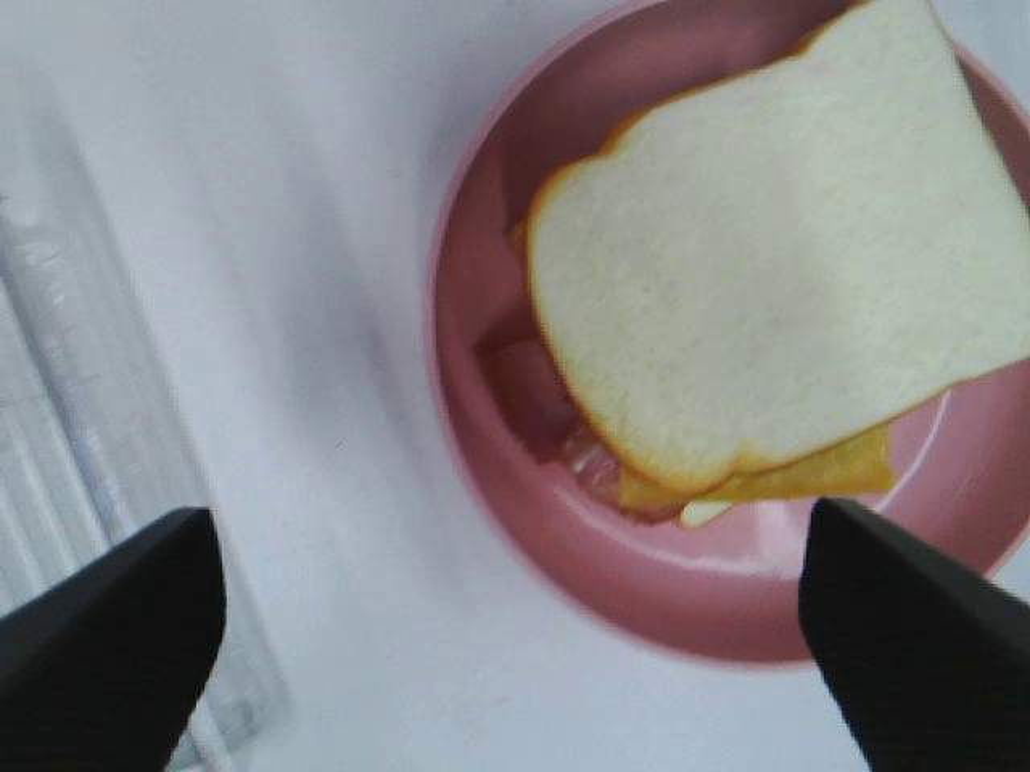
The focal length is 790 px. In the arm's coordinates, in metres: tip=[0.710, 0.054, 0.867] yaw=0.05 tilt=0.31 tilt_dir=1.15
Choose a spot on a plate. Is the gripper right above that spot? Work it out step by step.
Plate: at (710, 591)
Spot straight below the gripper: (449, 428)
Error right in the image ≈ 0.088 m
Error up in the image ≈ -0.057 m
Image right, in the arm's axes = (cos(yaw), sin(yaw)) = (cos(0.05), sin(0.05)) = (0.999, 0.050)
Image up, in the arm's axes = (-sin(yaw), cos(yaw)) = (-0.050, 0.999)
Move = error right × image right + error up × image up = 0.088 × (0.999, 0.050) + (-0.057) × (-0.050, 0.999) = (0.091, -0.053) m
New position = tip + move = (0.710, 0.054) + (0.091, -0.053) = (0.801, 0.001) m
Length of the move = √(0.091² + (-0.053)²) = 0.105 m
Lined up (within 0.02 m)? 0.105 ≥ 0.02, so no
